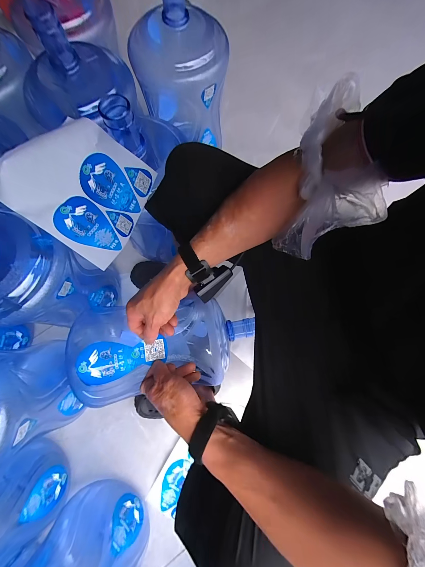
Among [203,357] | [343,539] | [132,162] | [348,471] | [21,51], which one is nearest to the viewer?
[343,539]

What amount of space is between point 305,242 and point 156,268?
0.638 metres

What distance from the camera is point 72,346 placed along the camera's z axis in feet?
1.805

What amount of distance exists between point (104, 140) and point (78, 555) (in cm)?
101.5

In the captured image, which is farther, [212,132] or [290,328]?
[212,132]

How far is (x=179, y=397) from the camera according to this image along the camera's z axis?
298 mm

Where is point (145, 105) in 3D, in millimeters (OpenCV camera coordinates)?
(-200, -527, 664)

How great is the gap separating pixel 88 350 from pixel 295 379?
17.65 inches

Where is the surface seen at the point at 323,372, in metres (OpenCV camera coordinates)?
(0.178, 0.141, 0.357)

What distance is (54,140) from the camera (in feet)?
1.509

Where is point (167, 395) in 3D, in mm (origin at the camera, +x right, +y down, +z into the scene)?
(-61, 153, 306)

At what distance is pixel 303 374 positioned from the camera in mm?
365

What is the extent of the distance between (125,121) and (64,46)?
0.283 m

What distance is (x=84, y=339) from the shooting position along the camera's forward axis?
573 millimetres

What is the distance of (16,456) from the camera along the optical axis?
64.2 cm

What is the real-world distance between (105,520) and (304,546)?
0.750 metres

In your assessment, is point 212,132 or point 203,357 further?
point 212,132

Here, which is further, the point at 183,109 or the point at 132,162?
the point at 183,109

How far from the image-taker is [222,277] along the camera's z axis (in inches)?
14.58

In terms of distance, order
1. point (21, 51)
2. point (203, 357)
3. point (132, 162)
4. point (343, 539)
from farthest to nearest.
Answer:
point (21, 51) → point (203, 357) → point (132, 162) → point (343, 539)

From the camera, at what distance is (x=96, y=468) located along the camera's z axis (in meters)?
0.694

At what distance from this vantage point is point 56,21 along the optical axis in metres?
0.440

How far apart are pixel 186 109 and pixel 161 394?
0.793 m
